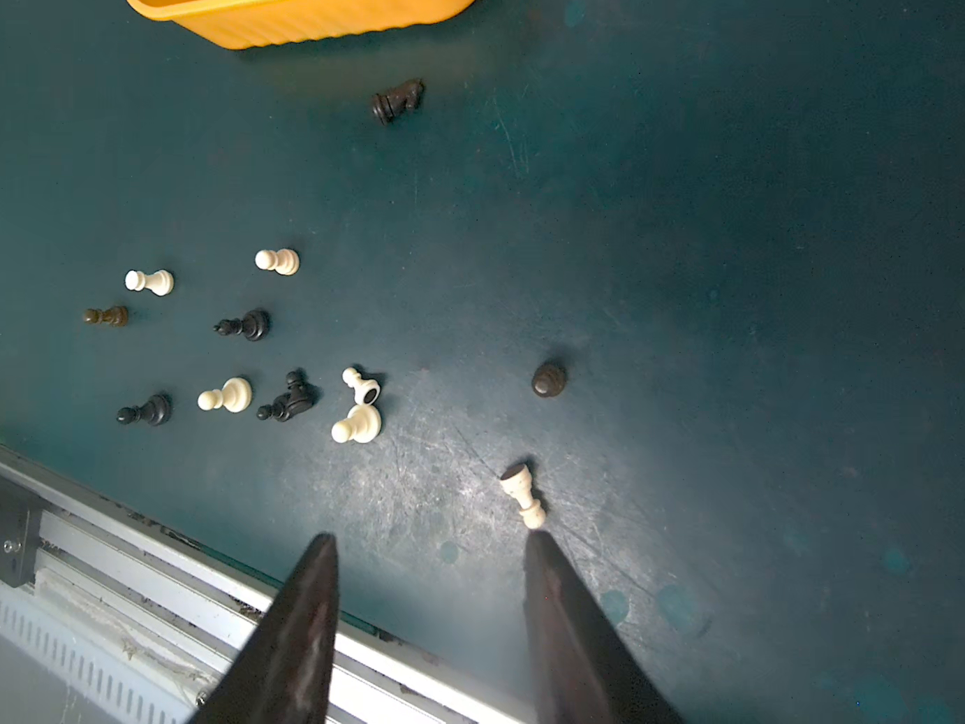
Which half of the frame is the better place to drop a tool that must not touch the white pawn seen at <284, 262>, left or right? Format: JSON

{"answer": "right"}

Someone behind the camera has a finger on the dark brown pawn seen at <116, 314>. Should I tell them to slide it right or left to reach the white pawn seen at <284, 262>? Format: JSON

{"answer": "right"}

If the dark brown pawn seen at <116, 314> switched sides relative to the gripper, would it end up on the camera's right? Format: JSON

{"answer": "yes"}

